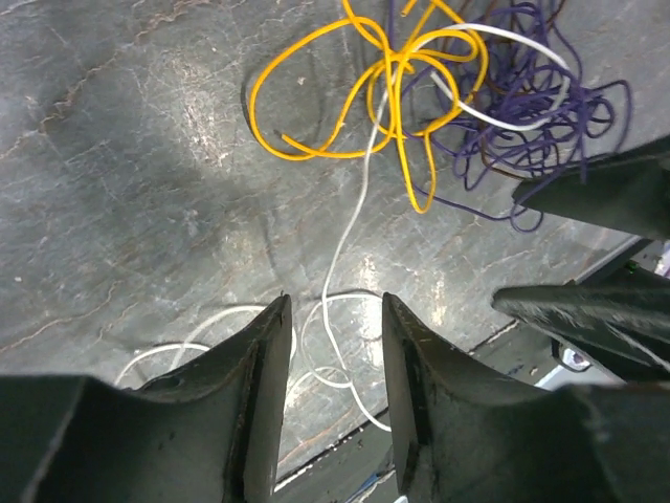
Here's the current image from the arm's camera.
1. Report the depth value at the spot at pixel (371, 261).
21.6 cm.
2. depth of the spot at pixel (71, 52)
11.4 cm.
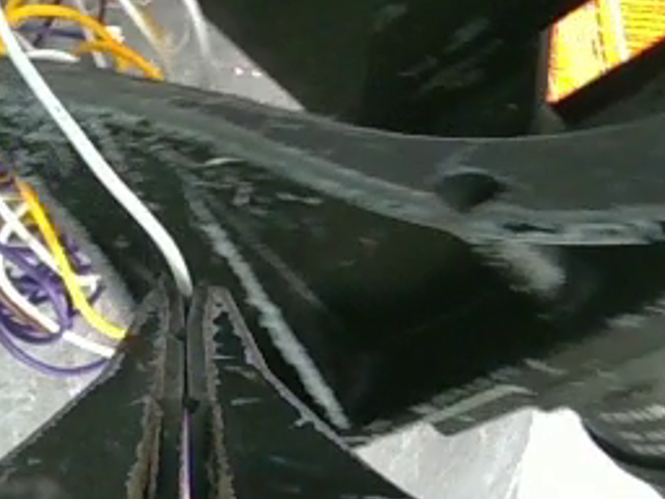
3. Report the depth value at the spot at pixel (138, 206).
15.4 cm.
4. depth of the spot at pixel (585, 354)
13.8 cm.
